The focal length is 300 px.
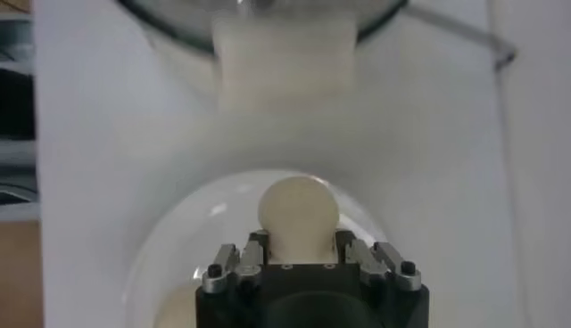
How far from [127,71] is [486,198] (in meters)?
0.489

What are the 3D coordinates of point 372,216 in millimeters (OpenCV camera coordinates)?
(108, 59, 375)

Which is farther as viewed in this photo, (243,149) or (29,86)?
(29,86)

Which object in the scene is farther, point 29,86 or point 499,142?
point 29,86

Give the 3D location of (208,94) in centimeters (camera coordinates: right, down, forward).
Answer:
(-9.6, -9.2, 35.6)

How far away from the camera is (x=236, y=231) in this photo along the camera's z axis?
1.127ft

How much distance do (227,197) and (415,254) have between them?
25.1cm

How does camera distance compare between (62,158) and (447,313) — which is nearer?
(62,158)

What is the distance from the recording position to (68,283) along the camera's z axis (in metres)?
0.322

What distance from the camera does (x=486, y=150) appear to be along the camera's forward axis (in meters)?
0.401

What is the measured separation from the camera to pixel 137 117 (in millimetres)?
344

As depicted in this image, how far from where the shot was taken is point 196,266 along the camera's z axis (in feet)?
1.102

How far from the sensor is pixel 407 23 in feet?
1.304

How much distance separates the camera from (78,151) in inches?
13.09

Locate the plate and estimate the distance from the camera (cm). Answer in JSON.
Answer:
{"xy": [179, 241], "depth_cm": 32.9}

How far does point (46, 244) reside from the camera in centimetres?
32.2

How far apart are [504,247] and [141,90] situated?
51.2 cm

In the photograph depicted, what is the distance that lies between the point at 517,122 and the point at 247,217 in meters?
0.383

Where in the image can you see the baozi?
(297, 209)
